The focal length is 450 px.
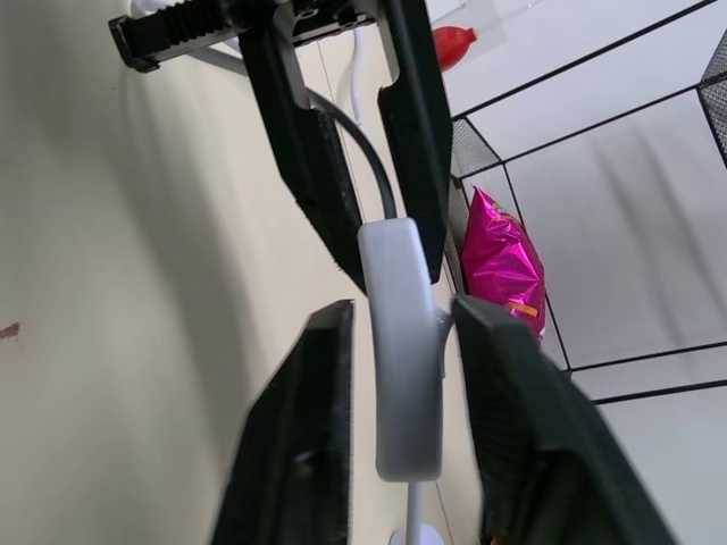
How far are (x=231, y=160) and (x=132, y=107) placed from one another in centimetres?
5.0

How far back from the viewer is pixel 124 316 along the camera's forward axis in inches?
5.36

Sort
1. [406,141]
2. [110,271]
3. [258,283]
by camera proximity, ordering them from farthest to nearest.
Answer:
1. [258,283]
2. [110,271]
3. [406,141]

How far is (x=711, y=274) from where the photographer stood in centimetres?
57.2

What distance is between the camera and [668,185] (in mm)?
592

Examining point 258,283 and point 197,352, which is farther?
point 258,283

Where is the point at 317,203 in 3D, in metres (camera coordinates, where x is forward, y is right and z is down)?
(0.116, -0.011, -0.018)

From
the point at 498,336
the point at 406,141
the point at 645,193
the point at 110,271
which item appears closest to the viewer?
the point at 498,336

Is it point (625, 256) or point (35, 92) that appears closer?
point (35, 92)

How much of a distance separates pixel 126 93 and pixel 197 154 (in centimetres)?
3.4

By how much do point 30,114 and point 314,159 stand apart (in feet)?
0.291

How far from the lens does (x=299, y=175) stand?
11.6 cm

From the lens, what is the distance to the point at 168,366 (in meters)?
0.145

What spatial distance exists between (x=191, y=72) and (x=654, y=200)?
620 mm

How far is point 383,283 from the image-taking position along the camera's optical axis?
101mm

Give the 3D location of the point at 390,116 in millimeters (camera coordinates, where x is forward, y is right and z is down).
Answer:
(113, 7, -40)

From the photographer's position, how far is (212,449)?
15.1 centimetres

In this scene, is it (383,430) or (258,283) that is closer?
(383,430)

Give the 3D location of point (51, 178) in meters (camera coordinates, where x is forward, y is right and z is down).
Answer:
(0.129, -0.091, -0.028)

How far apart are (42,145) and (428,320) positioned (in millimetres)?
124

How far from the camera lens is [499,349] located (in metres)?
0.072

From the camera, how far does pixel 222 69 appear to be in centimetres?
22.0

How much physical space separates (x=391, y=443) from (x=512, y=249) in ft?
1.486
